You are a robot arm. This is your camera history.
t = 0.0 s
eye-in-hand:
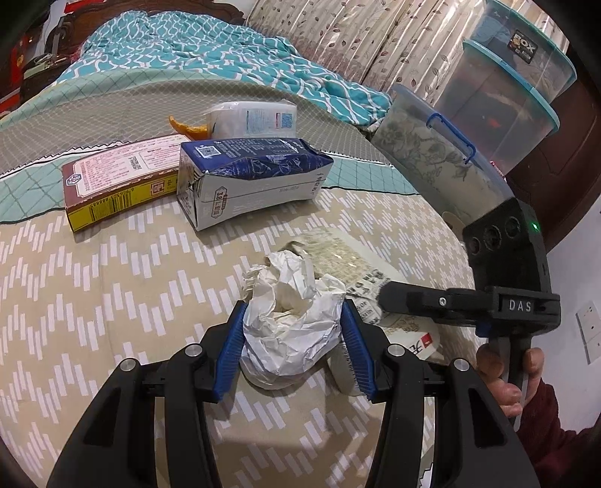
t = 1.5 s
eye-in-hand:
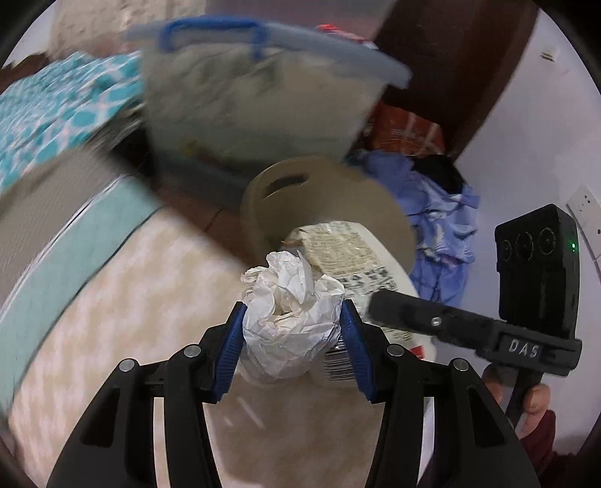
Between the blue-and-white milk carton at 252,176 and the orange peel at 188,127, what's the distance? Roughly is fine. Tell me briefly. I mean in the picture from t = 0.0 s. Straight-line distance, the blue-and-white milk carton at 252,176 to the orange peel at 188,127: 110mm.
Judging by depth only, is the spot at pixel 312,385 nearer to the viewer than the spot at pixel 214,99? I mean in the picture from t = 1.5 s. yes
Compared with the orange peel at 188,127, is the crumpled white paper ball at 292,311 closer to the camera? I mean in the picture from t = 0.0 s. yes
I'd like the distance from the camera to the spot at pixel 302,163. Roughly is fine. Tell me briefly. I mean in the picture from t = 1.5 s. Along the camera's viewing axis, the spot at pixel 302,163 is 309mm out.
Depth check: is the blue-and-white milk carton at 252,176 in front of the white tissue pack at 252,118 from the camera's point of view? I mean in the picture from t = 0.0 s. yes
